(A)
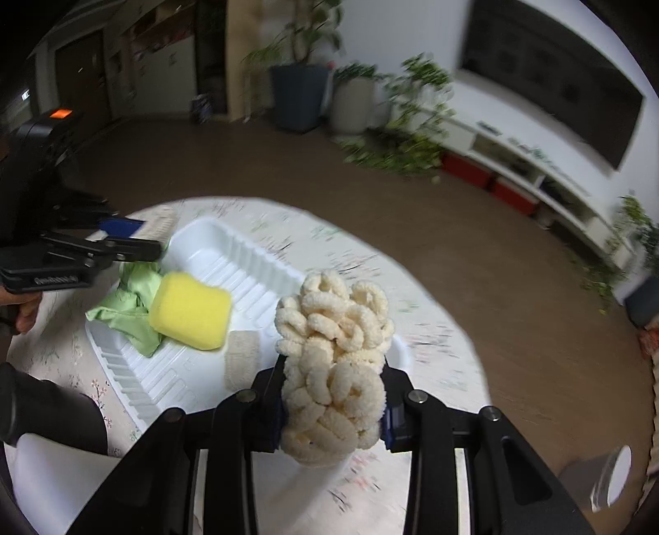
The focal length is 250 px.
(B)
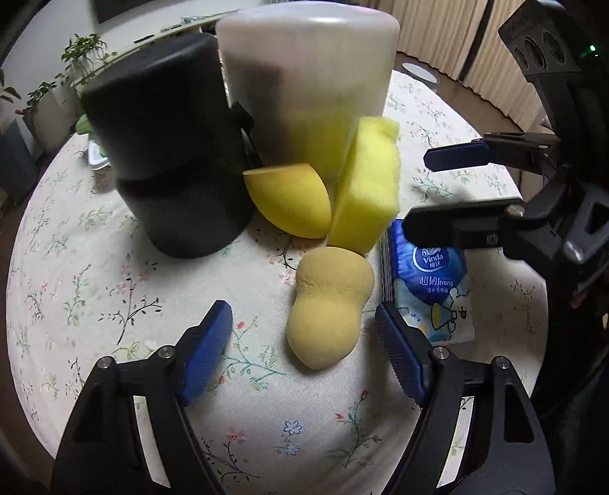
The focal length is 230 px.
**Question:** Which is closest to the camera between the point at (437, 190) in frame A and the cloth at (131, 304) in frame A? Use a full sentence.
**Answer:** Weighing the point at (437, 190) in frame A against the cloth at (131, 304) in frame A for camera distance, the nearer is the cloth at (131, 304) in frame A.

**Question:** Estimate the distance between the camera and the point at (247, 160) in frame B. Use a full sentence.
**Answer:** As far as I can tell, the point at (247, 160) in frame B is 0.126 m from the camera.

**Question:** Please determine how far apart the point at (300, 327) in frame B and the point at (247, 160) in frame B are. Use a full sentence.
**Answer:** From the point at (300, 327) in frame B to the point at (247, 160) in frame B it is 0.094 m.

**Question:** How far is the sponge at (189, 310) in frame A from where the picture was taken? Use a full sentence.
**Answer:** The camera's distance to the sponge at (189, 310) in frame A comes out to 0.180 m.

